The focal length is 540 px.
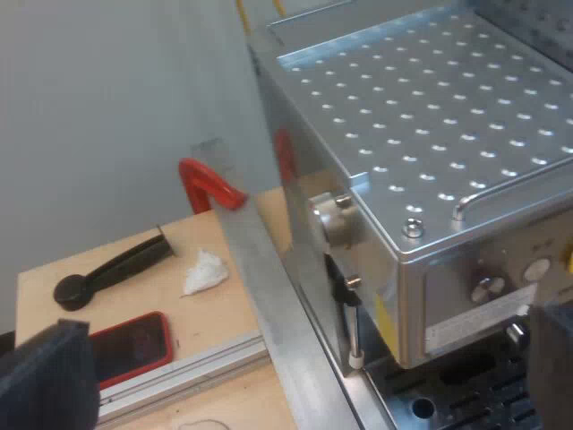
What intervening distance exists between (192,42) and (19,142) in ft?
1.270

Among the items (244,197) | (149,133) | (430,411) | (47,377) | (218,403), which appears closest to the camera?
(47,377)

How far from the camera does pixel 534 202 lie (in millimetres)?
252

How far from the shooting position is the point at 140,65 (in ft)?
3.464

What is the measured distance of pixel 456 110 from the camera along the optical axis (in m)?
0.309

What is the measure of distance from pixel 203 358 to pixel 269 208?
252 millimetres

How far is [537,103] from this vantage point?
0.304 meters

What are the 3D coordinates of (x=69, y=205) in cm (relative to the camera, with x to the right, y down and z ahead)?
(-48.8, -5.1, 118.9)

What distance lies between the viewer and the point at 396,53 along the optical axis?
0.362m

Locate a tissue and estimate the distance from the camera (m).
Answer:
(205, 270), 0.661 m

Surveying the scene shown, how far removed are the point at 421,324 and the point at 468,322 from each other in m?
0.033

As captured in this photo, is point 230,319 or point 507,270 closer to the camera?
point 507,270

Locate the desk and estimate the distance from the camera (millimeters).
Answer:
(215, 313), 647 millimeters

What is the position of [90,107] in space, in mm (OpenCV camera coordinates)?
(-398, -240, 1074)

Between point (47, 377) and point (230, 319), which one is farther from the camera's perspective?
point (230, 319)

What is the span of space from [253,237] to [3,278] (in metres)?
0.852

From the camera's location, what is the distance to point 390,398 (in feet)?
1.588

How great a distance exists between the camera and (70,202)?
1185 mm

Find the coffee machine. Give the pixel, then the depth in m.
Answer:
[430,116], 0.308 m

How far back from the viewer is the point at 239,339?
58.3cm

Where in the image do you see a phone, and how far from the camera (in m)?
[131, 345], 0.612 m
